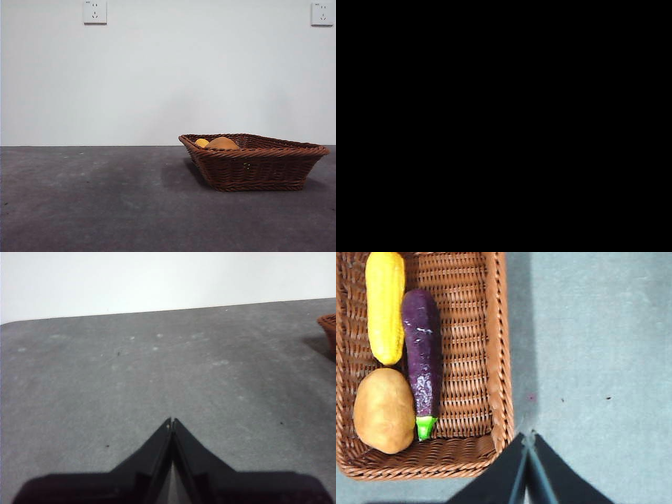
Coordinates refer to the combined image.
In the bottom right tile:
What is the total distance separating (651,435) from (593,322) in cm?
14.8

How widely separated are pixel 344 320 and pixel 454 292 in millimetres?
125

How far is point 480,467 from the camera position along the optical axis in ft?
1.108

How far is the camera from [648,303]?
382mm

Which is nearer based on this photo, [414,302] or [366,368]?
[414,302]

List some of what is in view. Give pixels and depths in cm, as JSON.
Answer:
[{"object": "basket", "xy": [467, 288], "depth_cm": 41.5}, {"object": "yellow corn cob", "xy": [386, 303], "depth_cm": 38.5}, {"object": "tan potato", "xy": [384, 410], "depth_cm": 35.4}, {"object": "purple eggplant", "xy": [422, 359], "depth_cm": 37.5}]

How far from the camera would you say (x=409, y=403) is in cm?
37.4

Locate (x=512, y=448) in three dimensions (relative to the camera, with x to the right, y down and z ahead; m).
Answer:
(0.003, 0.024, 0.111)

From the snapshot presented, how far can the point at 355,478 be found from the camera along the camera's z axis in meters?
0.365

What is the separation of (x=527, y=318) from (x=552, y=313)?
0.030 m

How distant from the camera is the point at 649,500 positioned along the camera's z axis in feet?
1.207

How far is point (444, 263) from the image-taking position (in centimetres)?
42.0

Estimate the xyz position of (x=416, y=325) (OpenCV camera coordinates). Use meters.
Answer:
(-0.094, -0.058, 0.372)

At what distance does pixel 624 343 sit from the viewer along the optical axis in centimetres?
38.4

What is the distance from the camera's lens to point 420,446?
39.3cm

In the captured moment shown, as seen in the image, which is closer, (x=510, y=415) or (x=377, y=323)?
(x=510, y=415)

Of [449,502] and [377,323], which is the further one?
[377,323]

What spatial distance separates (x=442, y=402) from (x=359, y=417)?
0.089m
